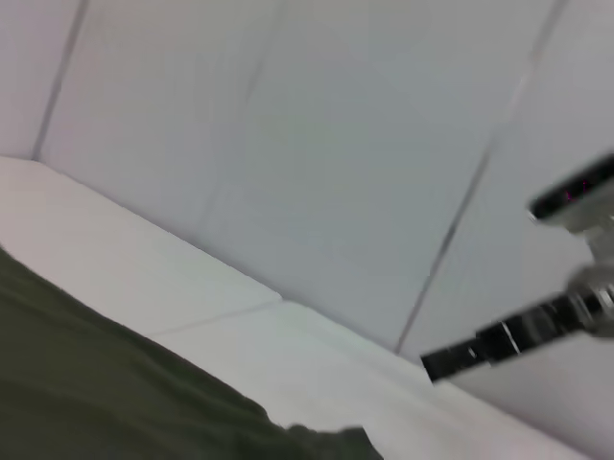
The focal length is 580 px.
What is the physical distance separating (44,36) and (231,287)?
587 mm

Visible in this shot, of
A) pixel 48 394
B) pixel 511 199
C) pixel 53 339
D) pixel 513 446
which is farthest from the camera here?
pixel 511 199

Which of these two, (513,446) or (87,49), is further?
(87,49)

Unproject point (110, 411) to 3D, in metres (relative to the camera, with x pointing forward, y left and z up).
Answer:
(0.447, 0.144, -0.135)

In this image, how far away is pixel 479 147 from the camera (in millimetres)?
797

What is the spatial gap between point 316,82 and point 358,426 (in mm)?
539

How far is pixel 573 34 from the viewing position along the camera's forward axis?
749 mm

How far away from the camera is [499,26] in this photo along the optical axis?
786 mm

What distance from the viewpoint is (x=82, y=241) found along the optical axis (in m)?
0.794

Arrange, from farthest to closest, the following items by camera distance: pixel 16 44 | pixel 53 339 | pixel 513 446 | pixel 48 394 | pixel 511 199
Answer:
pixel 16 44, pixel 511 199, pixel 513 446, pixel 53 339, pixel 48 394

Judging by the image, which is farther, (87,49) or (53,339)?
(87,49)

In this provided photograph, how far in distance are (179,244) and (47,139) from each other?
39.0 cm

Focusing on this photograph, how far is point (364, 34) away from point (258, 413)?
1.943 ft

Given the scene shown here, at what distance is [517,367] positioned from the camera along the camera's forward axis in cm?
78.4

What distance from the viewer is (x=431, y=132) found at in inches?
32.43

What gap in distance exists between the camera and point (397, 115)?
2.768ft

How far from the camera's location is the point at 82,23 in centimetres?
108.6

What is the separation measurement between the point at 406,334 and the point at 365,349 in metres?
0.073

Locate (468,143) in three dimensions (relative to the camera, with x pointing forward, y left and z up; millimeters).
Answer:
(803, -229, 124)

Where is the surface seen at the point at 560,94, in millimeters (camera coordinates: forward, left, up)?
(755, -332, 178)

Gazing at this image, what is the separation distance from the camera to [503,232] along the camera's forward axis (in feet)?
2.579

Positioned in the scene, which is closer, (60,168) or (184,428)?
(184,428)

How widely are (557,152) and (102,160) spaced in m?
0.763
